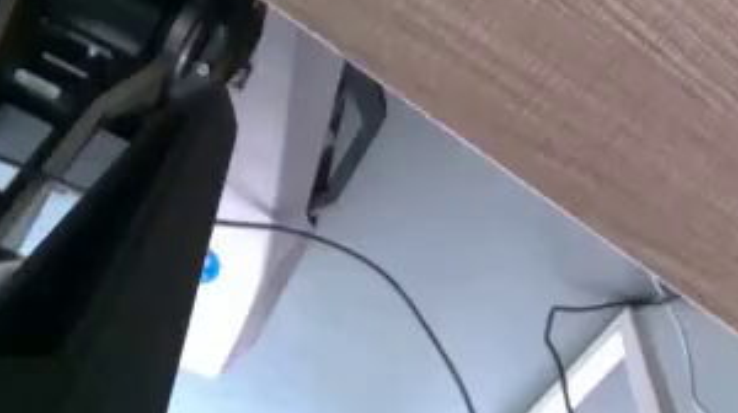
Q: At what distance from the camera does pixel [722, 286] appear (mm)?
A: That's 281 mm.
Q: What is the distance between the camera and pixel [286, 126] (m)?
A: About 0.921 m.
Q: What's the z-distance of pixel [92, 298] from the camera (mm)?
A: 88 mm or so.
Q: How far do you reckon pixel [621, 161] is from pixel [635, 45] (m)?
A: roughly 0.040 m
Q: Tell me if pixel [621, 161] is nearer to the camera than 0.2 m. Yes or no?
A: no
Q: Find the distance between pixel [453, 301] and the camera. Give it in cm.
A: Its depth is about 123.2 cm.
